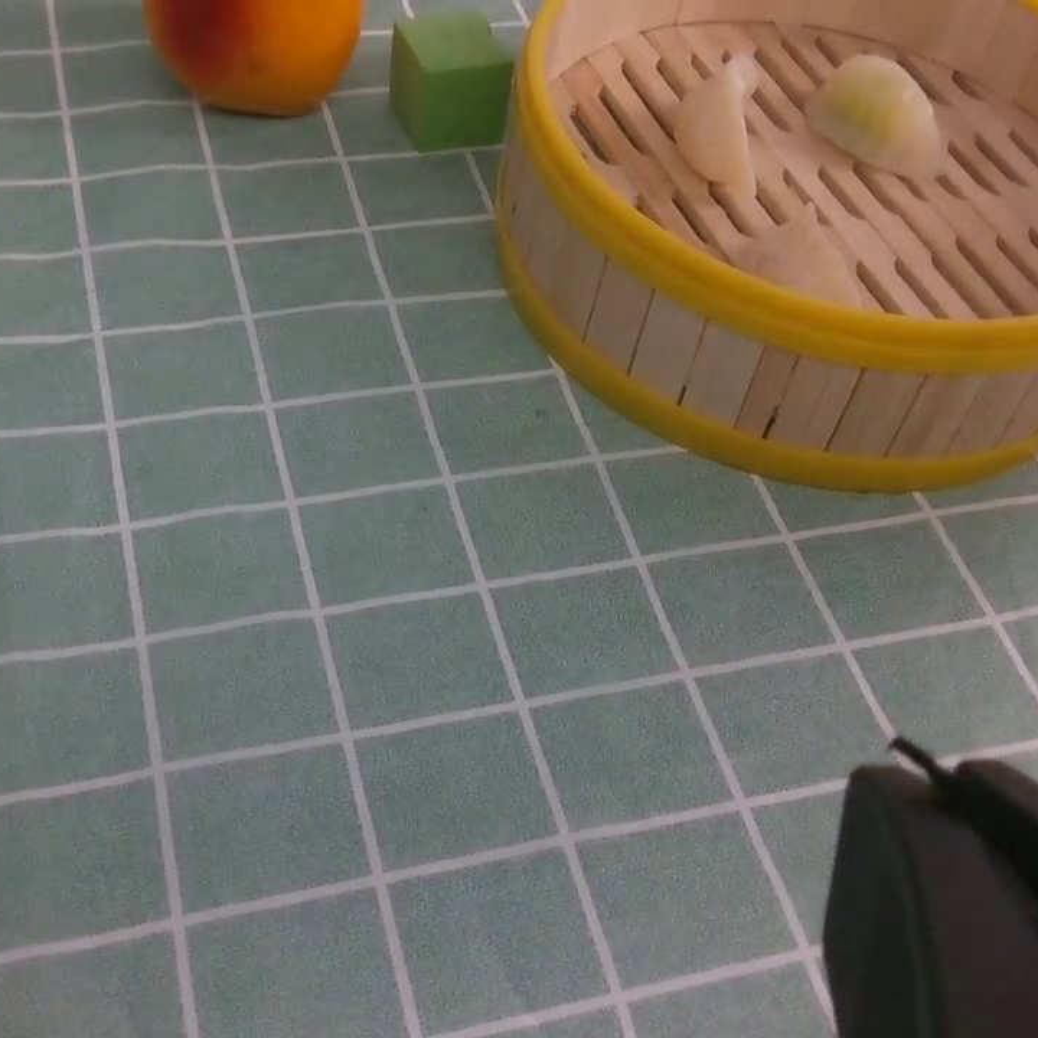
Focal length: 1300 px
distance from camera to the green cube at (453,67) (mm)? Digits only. 471
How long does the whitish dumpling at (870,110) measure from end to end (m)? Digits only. 0.048
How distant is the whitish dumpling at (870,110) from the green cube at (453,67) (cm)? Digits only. 14.7
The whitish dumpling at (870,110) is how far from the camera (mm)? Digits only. 456
